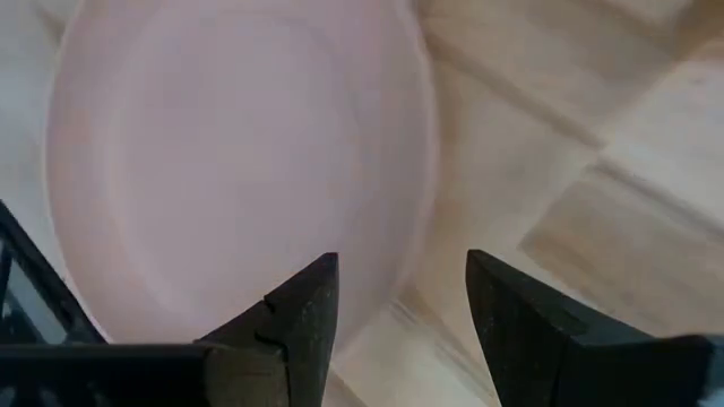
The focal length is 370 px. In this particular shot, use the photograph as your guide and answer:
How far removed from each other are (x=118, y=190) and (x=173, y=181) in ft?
0.153

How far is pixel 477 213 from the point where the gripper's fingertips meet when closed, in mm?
40

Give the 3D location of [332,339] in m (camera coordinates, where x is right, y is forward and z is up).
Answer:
(-0.008, 0.091, -0.033)

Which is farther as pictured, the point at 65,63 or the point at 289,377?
the point at 65,63

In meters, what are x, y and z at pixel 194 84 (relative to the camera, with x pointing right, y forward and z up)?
(-0.088, 0.187, 0.062)

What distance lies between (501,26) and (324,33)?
0.233ft

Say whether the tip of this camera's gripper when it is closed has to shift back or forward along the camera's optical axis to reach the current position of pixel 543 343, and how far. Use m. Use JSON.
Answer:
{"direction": "back", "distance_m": 0.043}

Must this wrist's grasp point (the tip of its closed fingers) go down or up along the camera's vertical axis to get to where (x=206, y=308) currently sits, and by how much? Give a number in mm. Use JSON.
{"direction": "down", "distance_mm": 34}

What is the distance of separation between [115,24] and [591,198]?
25.0cm

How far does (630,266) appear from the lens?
0.114 m

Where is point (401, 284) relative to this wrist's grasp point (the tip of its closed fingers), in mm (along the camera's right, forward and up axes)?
(3, 35, -13)

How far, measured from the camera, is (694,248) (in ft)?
0.354

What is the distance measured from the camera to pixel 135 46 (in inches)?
8.02

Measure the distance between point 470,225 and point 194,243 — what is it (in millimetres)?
138

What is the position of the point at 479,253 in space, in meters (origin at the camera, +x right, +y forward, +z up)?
(0.031, 0.102, -0.014)

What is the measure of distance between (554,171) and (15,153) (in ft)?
1.089

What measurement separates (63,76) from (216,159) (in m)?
0.121

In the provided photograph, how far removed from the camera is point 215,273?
0.602 ft

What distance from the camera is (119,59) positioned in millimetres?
208

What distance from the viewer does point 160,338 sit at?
19.3cm

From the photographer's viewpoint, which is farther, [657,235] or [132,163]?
[132,163]

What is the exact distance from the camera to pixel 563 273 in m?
0.122

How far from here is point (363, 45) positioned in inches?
5.74

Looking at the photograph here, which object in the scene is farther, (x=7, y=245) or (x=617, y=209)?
(x=7, y=245)

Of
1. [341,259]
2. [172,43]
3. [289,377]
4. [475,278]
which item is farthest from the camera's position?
[172,43]

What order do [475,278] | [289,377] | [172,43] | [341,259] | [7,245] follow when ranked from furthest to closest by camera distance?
[7,245], [172,43], [341,259], [475,278], [289,377]

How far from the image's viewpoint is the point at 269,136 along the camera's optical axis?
0.551 ft
